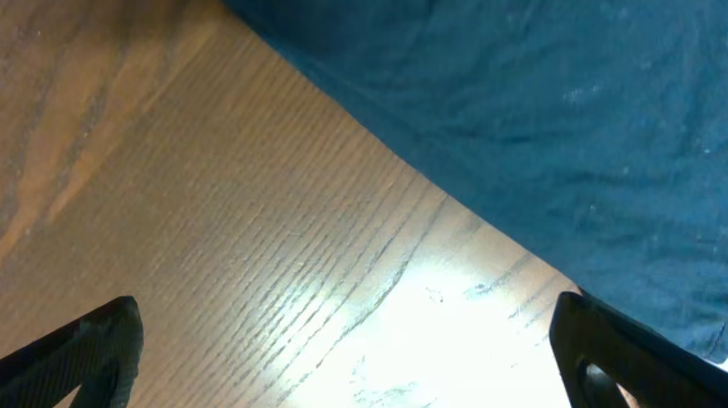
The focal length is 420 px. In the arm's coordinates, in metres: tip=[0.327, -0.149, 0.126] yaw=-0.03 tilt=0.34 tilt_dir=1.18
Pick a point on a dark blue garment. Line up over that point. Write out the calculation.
Dark blue garment: pixel (542, 67)
Going straight down, the gripper lands at: (313, 214)
Offset right in the image ≈ 0.115 m
Offset up in the image ≈ 0.077 m
Image right, in the arm's axes = (cos(yaw), sin(yaw)) = (cos(-0.03), sin(-0.03)) = (1.000, -0.030)
Image up, in the arm's axes = (-sin(yaw), cos(yaw)) = (0.030, 1.000)
Move = offset right * image right + offset up * image up = 0.115 * (1.000, -0.030) + 0.077 * (0.030, 1.000) = (0.117, 0.074) m
New position = tip + move = (0.327, -0.149) + (0.117, 0.074) = (0.444, -0.075) m
Distance to move = sqrt(0.117^2 + 0.074^2) = 0.138 m
Already lined up (within 0.02 m)? 0.138 >= 0.02, so no
